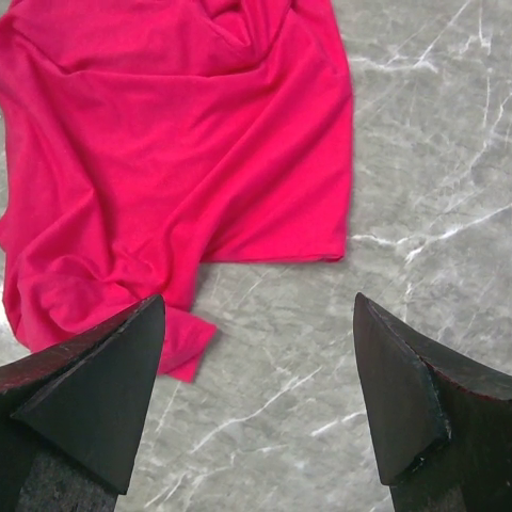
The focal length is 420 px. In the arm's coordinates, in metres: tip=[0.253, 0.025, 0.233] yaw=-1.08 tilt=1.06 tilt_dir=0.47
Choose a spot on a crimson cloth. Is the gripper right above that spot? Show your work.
Crimson cloth: pixel (179, 128)
Going straight down, the gripper lands at: (261, 322)
Gap right in the picture ≈ -0.077 m
Gap up in the picture ≈ 0.177 m
Picture right, in the arm's axes = (cos(yaw), sin(yaw)) = (cos(-1.08), sin(-1.08)) = (0.471, -0.882)
Picture up, in the arm's axes = (-sin(yaw), cos(yaw)) = (0.882, 0.471)
Move = gap right · picture right + gap up · picture up = -0.077 · (0.471, -0.882) + 0.177 · (0.882, 0.471) = (0.120, 0.151) m
Goal = tip + move = (0.253, 0.025) + (0.120, 0.151) = (0.373, 0.176) m
Length of the move = √(0.120² + 0.151²) = 0.193 m
Lined up (within 0.02 m)? 0.193 ≥ 0.02, so no
